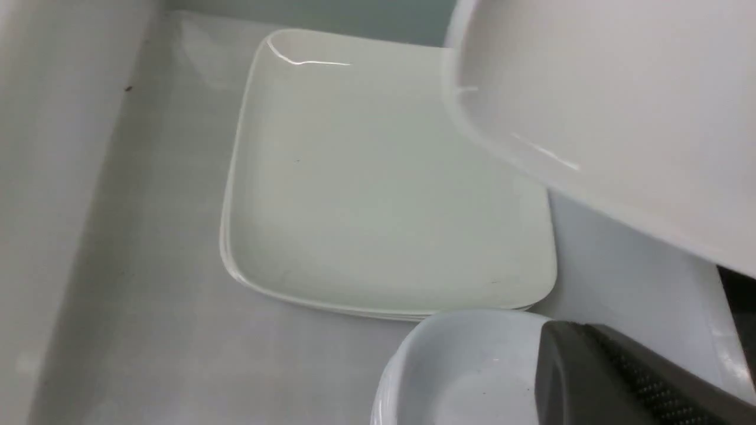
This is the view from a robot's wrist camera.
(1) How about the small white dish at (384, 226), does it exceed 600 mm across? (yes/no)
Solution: no
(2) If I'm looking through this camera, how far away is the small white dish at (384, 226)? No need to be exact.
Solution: about 39 cm
